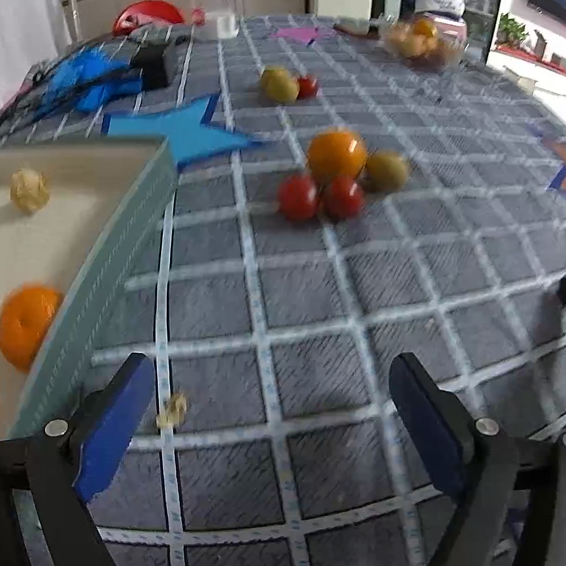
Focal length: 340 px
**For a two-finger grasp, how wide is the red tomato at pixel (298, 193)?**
Something like 0.020 m.

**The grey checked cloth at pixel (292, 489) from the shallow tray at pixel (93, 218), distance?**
I get 0.176 m.

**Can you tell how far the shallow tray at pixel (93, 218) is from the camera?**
0.181 m or so.

